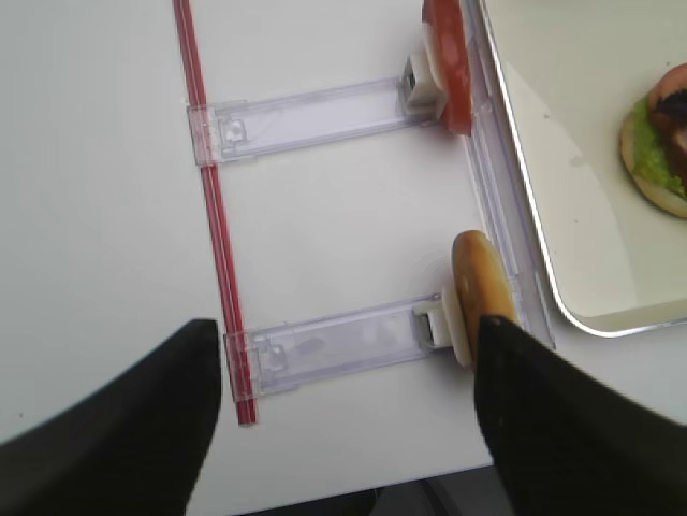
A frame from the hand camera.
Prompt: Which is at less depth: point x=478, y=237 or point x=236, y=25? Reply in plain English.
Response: The nearer one is point x=478, y=237.

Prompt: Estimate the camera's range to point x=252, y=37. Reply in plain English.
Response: About 13.3 inches.

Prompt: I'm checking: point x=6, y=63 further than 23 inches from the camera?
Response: no

